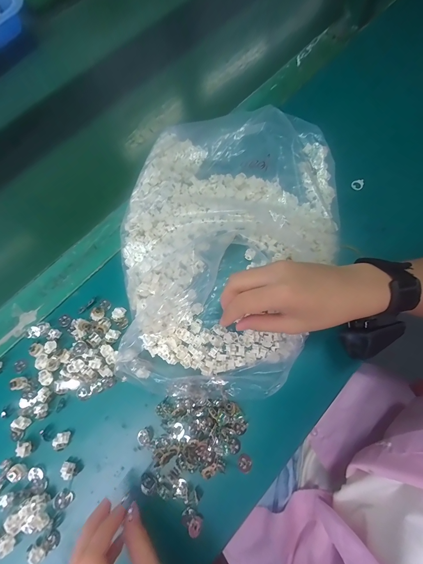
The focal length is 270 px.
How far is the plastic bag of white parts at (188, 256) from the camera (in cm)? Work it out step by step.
Edges: (236, 112), (234, 397)
Physical size ≈ 33.3 cm
Size in the image = √((236 - 234)² + (397 - 112)²) = 285 px
Depth = focal length × physical size / size in the image = 270 × 33.3 / 285 = 31.5 cm
